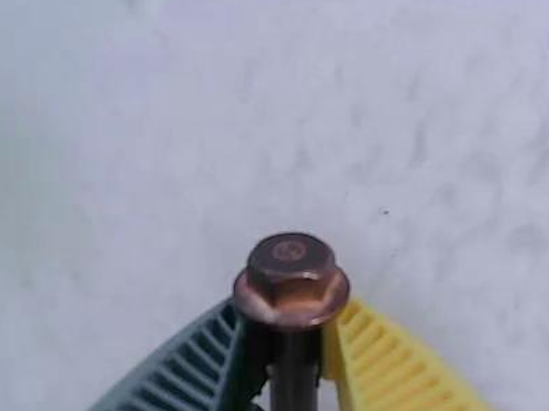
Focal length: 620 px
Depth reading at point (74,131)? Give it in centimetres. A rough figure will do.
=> Along the camera's viewing axis, point (74,131) is 27 cm out.
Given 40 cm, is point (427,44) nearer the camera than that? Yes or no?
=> Yes
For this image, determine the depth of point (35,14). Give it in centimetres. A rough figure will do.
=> Point (35,14) lies at roughly 28 cm from the camera.
